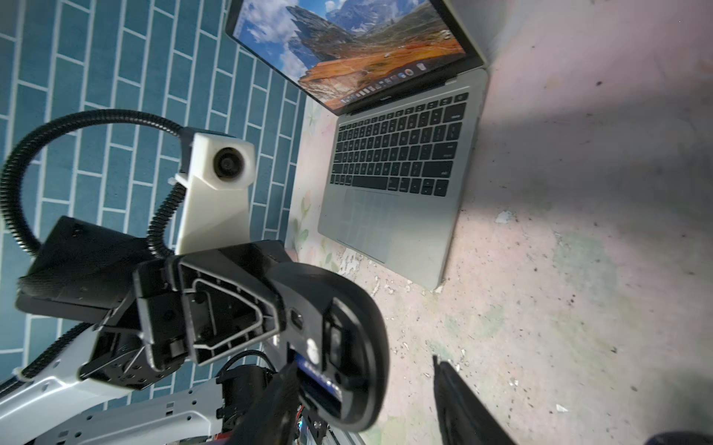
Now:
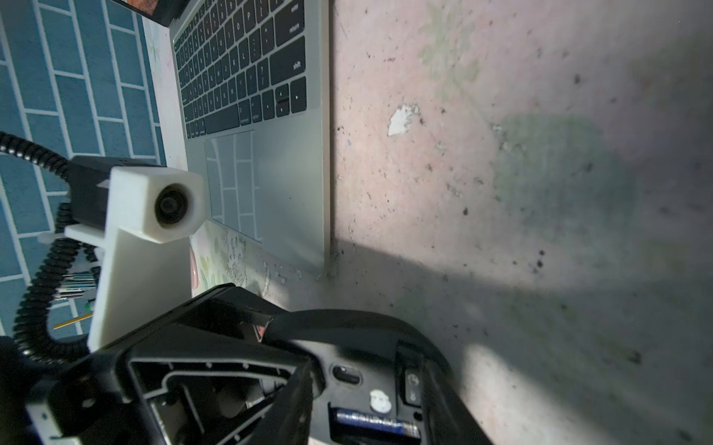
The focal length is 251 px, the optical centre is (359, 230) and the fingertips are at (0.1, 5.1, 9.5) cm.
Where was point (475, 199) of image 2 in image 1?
[542, 264]
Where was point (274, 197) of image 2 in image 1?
[404, 237]
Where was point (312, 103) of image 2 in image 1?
[450, 194]
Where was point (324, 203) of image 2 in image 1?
[445, 248]
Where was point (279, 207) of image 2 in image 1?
[408, 243]
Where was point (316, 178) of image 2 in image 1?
[442, 233]
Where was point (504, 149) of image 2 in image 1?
[560, 244]
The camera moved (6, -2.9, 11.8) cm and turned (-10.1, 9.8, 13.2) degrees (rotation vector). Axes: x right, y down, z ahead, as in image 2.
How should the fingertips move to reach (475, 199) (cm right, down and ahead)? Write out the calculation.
Match in image 1: (542, 264)
Lens distortion: small, but non-square pixels can throw off triangulation
Estimated depth: about 9.5 cm
Right of the camera = (x - centre x) * depth / focal length = (475 - 359) * 9.5 / 251 = 4.4 cm
Down from the camera = (y - centre y) * depth / focal length = (199 - 230) * 9.5 / 251 = -1.2 cm
From the fingertips = (right, down, depth) - fingertips = (4.4, -1.2, 9.5) - (0.1, 5.1, 9.5) = (4.3, -6.3, 0.0) cm
Between the fingers? no
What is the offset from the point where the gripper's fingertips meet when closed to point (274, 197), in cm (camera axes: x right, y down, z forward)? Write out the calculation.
Match in image 1: (404, 237)
Lens distortion: small
With the camera's turn undone = (404, 237) rotated by (10.1, -9.8, -13.2) degrees = (356, 187)
Disparity in x = 356 - 274 = 82 px
Pixels from centre = 356 - 359 = -3 px
Depth = (focal length * move right - pixels from centre * move ahead) / disparity = (251 * 6 - (-3) * 11.8) / 82 = (1506 - (-35.4)) / 82 = 1541.4 / 82 = 18.8 cm
Right of the camera: about -6.5 cm
Down from the camera: about -2.3 cm
From the fingertips = (right, down, depth) - fingertips = (-6.5, -2.3, 18.8) - (0.1, 5.1, 9.5) = (-6.6, -7.4, 9.3) cm
Between the fingers? no
